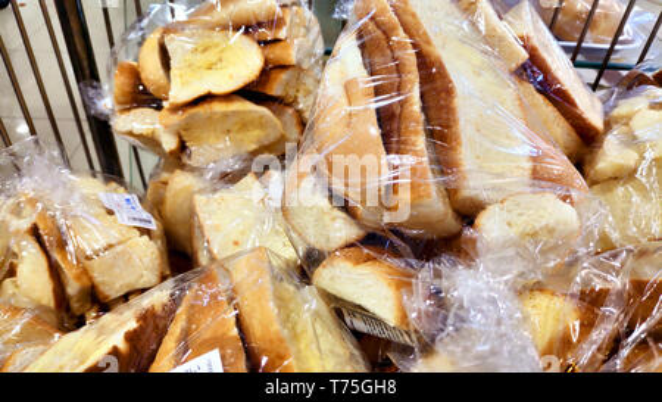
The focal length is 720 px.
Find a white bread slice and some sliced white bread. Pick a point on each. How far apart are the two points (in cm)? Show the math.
White bread slice: pixel (350, 133), depth ≈ 51.9 cm
Sliced white bread: pixel (114, 337), depth ≈ 46.8 cm
Difference across the image ≈ 20.8 cm
Depth difference = 51.9 - 46.8 = 5.1 cm
Distance = √(difference across the image² + depth difference²) = √(20.8² + 5.1²) = 21.4 cm
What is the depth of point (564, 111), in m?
0.600
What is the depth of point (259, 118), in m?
0.652
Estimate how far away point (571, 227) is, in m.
0.502
